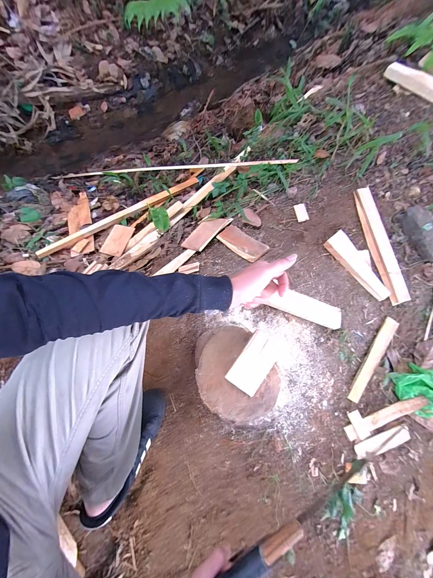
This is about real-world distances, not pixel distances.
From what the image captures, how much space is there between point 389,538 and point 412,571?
0.407ft

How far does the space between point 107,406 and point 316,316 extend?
552mm

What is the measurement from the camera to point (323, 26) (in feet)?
5.34

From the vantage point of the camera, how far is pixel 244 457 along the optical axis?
58.9 centimetres

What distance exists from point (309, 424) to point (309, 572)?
40.4cm

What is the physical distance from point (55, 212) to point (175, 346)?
95.9cm

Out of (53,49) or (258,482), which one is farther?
(53,49)

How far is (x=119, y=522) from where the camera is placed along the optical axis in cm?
51.4

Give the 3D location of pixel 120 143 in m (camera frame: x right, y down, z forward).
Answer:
(-0.695, -1.052, 1.596)

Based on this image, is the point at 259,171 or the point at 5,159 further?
the point at 5,159

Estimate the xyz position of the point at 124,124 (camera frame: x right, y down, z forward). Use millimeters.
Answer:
(-692, -1237, 1661)

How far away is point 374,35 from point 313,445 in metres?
2.02

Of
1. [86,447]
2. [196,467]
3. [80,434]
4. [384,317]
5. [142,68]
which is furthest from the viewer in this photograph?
[142,68]

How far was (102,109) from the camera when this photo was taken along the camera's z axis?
1756mm

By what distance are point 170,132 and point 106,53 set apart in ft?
3.19

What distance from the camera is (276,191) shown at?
2.853 ft

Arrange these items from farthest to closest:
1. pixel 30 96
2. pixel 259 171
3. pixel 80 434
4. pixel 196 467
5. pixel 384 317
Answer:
1. pixel 30 96
2. pixel 259 171
3. pixel 384 317
4. pixel 196 467
5. pixel 80 434

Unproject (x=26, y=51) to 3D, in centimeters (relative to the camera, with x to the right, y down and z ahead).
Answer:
(-137.6, -171.7, 160.1)

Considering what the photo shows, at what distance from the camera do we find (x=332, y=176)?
80.2 centimetres

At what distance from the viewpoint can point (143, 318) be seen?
311 mm

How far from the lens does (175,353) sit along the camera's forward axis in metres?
0.62

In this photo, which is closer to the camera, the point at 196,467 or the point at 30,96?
the point at 196,467

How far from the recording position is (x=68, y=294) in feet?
0.86
